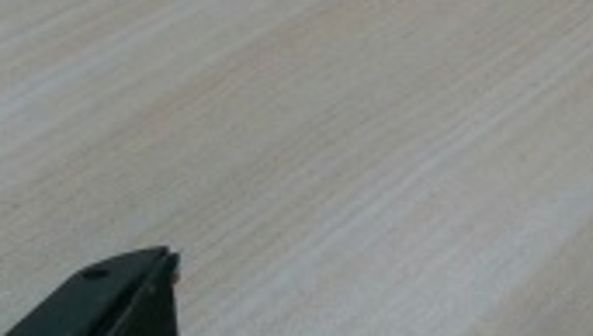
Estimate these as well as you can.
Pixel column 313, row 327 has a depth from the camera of 0.133 m.
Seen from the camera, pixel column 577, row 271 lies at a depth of 0.140 m.
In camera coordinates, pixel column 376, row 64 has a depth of 0.172 m.
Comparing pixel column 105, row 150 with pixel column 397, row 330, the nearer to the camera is pixel column 397, row 330.
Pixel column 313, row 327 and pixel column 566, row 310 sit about 0.047 m from each other.
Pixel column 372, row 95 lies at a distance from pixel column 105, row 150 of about 0.057 m.
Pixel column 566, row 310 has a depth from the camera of 0.134 m.
